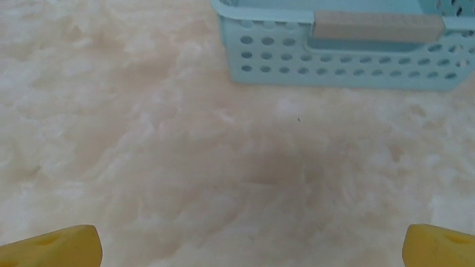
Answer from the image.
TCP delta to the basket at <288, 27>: right: 2.3 centimetres / up: 4.3 centimetres / forward: 13.3 centimetres
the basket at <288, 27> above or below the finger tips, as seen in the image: above
